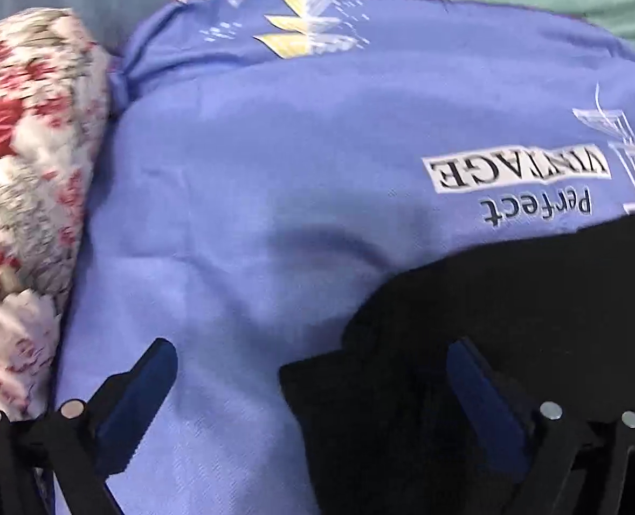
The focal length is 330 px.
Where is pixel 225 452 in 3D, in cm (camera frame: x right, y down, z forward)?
(-4.7, 10.3, 14.7)

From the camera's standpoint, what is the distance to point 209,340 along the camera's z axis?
17.3 cm

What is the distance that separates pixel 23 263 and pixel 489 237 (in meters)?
0.29

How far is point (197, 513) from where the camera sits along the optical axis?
13.2cm

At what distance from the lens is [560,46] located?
22.8cm

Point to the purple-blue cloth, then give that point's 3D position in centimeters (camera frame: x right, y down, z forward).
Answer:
[289, 205], at (-1.6, -3.1, 19.4)

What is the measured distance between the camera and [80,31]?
0.18m

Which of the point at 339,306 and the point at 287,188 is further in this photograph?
the point at 287,188

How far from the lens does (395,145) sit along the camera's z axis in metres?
0.20

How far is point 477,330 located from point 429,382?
3.5 centimetres

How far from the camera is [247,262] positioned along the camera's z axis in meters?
0.19

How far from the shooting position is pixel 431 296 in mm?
159

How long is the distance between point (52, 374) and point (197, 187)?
0.18 meters

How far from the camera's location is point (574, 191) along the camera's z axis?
17.4 centimetres

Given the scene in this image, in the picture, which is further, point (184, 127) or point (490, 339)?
point (184, 127)

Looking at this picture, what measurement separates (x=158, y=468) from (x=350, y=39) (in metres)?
0.34

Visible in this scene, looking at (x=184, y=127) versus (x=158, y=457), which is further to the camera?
(x=184, y=127)

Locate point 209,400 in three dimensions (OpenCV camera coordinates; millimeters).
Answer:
(-57, 77, 159)
